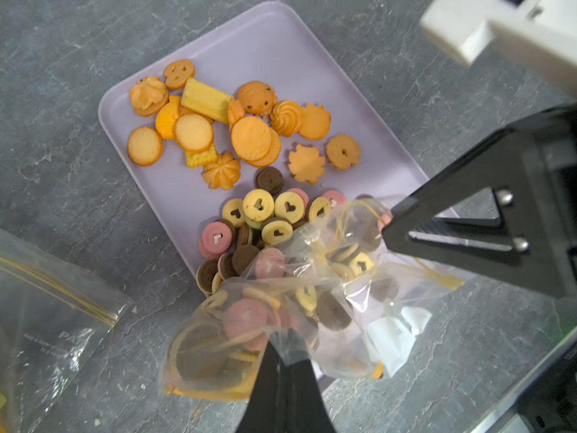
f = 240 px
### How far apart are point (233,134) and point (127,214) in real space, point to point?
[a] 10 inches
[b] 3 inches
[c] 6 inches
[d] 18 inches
c

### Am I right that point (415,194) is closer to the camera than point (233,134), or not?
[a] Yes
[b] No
a

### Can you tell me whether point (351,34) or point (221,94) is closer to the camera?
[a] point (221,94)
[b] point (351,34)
a

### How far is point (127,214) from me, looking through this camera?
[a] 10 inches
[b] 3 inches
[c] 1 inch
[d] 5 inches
a

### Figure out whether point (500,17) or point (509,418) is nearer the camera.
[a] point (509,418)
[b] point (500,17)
b

